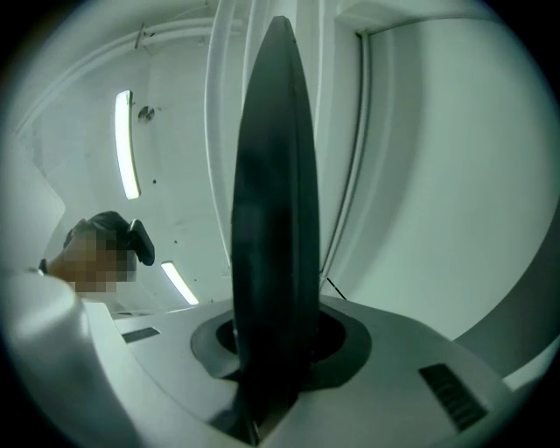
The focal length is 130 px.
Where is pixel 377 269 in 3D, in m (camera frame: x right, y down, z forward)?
(0.546, 0.247, 0.628)

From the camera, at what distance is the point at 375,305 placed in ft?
2.113

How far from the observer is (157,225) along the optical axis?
1597 millimetres

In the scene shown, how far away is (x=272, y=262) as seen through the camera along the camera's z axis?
0.168ft

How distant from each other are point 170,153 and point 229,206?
4.426ft

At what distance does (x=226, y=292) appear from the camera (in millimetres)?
2870

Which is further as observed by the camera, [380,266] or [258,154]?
[380,266]

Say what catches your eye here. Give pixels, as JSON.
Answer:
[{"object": "keyboard", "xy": [276, 219]}]

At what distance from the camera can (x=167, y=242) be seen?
1.798 meters

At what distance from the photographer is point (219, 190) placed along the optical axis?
700 millimetres

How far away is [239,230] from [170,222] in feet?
7.552

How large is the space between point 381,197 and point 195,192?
1.989 metres

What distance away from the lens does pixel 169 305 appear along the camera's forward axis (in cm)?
241.2

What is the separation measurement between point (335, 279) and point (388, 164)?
87.6 cm

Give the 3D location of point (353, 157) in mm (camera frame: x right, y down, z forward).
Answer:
(393, -373, 617)

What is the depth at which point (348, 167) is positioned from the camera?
0.645 meters

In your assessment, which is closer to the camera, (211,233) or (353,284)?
(353,284)

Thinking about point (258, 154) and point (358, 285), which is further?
point (358, 285)
